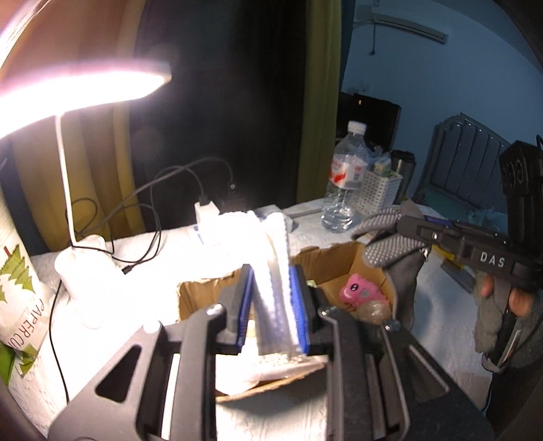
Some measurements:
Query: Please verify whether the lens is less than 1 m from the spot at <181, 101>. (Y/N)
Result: Y
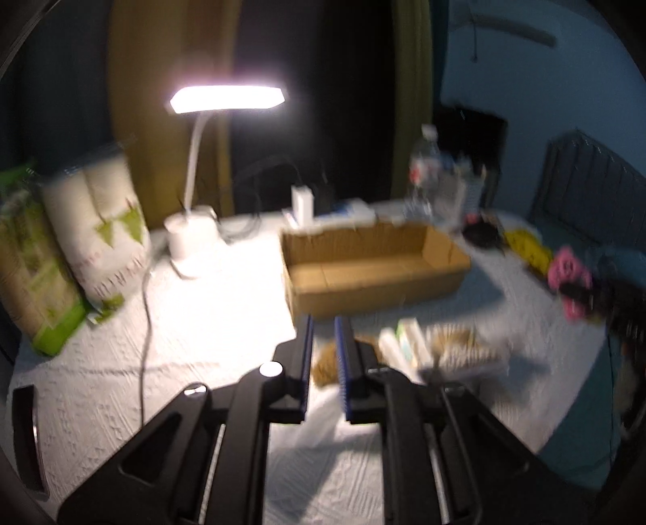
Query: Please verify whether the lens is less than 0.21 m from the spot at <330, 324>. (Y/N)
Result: N
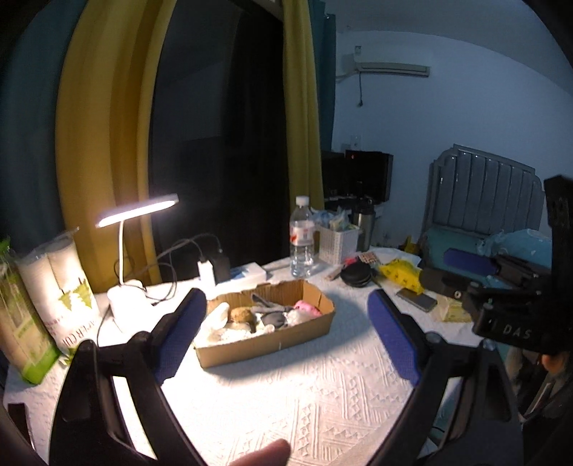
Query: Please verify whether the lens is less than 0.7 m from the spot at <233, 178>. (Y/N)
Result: N
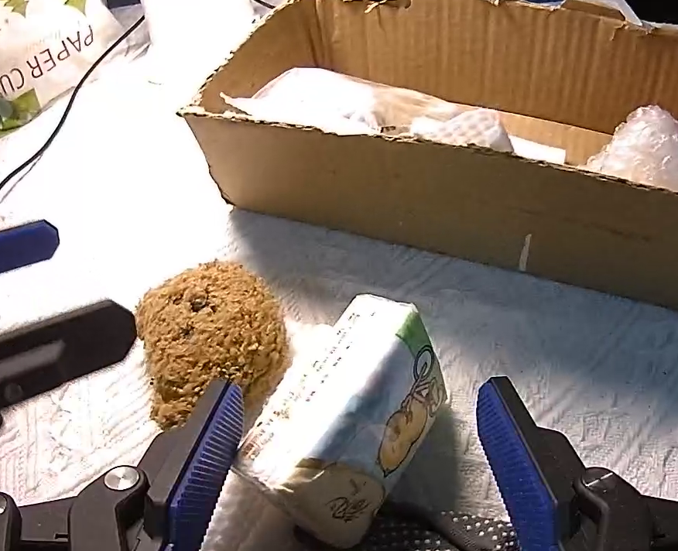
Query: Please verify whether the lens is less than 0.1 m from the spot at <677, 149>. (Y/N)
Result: N
